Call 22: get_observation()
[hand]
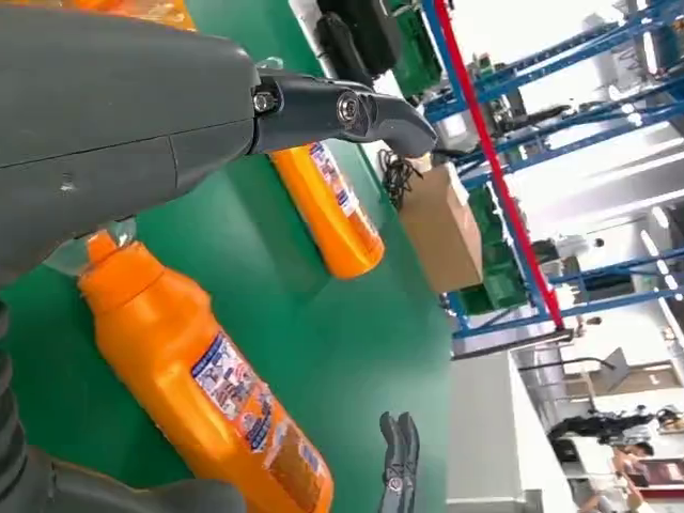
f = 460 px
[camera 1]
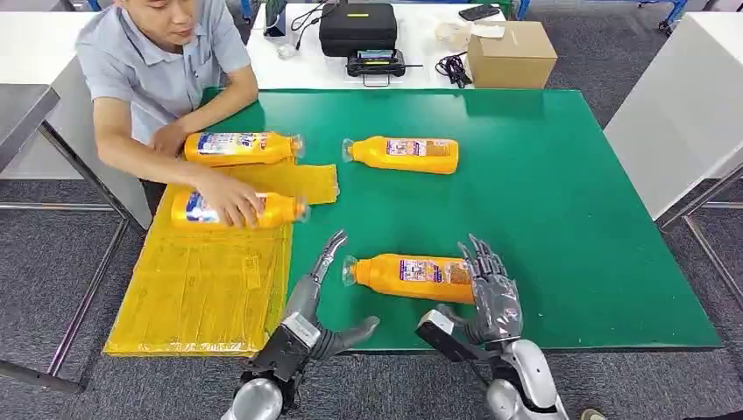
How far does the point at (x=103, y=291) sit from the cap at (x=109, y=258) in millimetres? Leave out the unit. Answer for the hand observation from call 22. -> 21
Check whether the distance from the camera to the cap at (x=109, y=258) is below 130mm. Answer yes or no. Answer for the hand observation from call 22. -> No
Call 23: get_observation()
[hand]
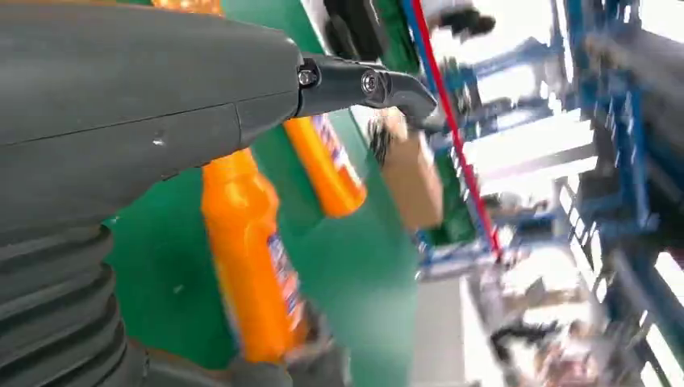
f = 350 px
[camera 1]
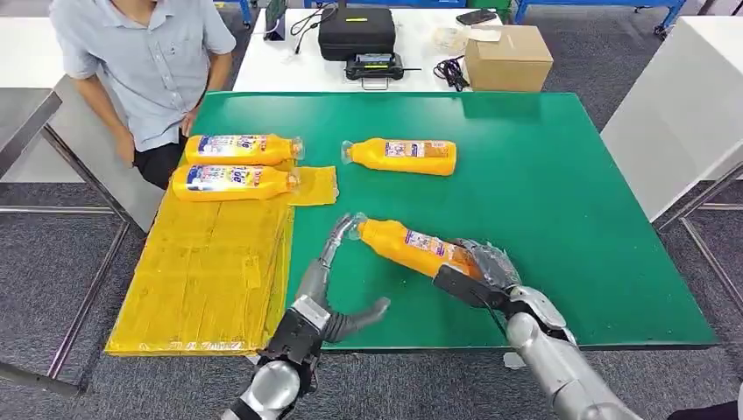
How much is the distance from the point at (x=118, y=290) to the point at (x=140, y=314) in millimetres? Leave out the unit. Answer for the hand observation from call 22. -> 21
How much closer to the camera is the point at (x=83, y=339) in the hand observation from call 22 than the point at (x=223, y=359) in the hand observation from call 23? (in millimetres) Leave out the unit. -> 55
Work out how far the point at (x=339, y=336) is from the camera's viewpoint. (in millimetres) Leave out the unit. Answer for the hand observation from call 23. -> 566
